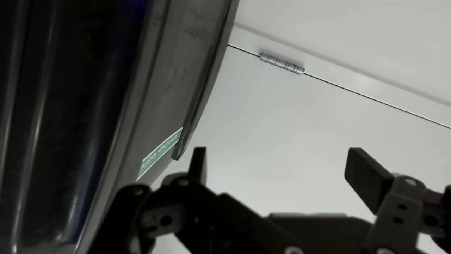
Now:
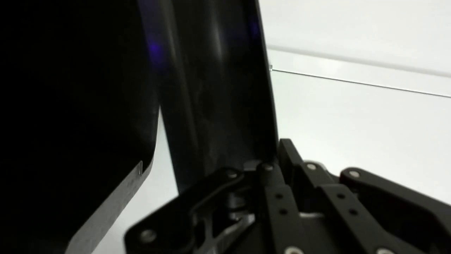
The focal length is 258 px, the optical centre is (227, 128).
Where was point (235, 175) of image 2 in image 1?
on the gripper
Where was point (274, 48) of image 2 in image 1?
[311, 53]
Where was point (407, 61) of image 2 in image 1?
[441, 93]
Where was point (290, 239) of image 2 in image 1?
on the gripper
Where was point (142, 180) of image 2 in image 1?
hidden
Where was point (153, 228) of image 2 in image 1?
on the gripper
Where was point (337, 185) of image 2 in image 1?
on the gripper
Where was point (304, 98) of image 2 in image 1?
[329, 107]
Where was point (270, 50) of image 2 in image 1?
[306, 54]
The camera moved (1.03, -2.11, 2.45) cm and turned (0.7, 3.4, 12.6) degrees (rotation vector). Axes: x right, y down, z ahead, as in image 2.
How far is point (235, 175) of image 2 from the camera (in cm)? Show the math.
In image 1: it moves with the camera, so can't triangulate
Depth by eye ≈ 11.9 cm
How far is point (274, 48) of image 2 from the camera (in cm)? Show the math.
In image 1: (311, 53)
Lens distortion: small
Corrected for the turn = (311, 53) rotated by (-0.7, -3.4, -12.6) degrees = (277, 43)
Disparity in y = 43 − 48 = -5 px, too small to triangulate
Depth by eye ≈ 65.0 cm
